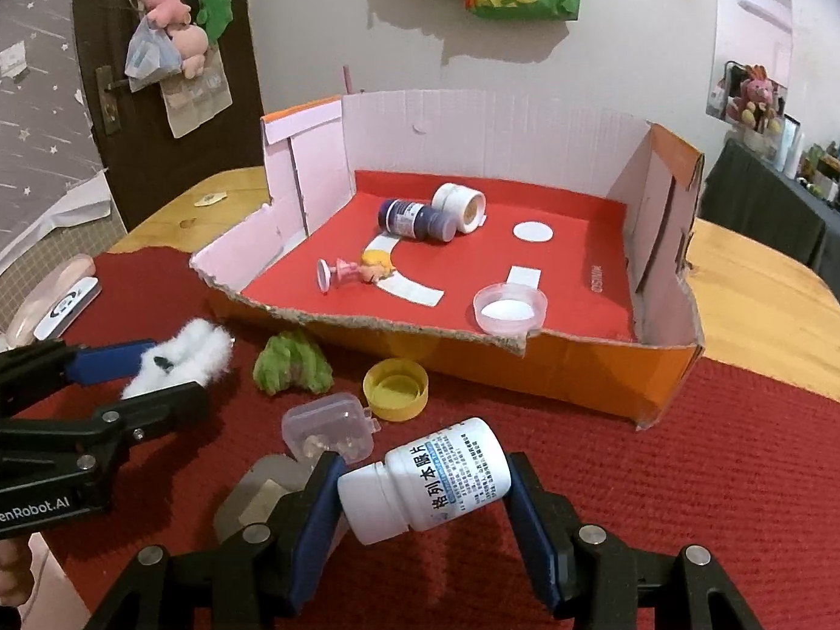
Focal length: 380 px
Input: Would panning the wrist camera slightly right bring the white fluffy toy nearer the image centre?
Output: no
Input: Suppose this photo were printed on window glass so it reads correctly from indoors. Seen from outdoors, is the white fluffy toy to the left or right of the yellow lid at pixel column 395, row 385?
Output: right
